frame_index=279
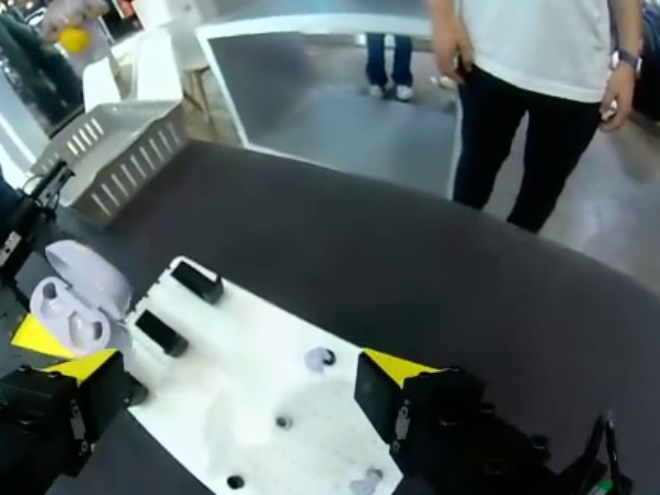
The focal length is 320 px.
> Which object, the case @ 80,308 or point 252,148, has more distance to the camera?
point 252,148
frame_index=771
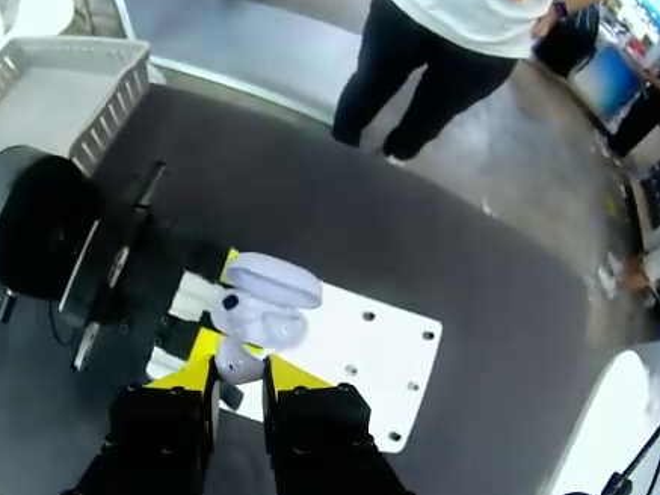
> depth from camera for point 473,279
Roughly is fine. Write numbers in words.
three hundred eighty-four millimetres
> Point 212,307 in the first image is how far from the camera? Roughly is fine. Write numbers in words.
two hundred seventy-seven millimetres
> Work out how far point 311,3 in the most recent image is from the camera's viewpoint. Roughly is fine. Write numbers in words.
one thousand five hundred five millimetres
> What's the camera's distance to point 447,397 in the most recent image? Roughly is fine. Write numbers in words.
three hundred thirty-six millimetres
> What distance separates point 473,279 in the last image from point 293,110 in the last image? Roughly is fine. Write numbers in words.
one thousand one hundred thirty millimetres
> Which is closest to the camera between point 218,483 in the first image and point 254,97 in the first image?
point 218,483 in the first image
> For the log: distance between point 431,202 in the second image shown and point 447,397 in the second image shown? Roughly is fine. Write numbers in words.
two hundred forty millimetres
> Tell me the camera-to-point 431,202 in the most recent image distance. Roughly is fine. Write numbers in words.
three hundred ninety-seven millimetres
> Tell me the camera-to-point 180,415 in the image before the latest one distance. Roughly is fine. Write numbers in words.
two hundred eighteen millimetres
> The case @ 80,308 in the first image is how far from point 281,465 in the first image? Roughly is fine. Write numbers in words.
one hundred seventy-seven millimetres
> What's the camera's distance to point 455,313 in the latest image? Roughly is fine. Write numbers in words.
three hundred sixty-six millimetres
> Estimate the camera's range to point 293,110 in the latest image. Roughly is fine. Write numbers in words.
one thousand two hundred seventy-one millimetres
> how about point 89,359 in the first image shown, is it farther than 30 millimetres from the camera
yep
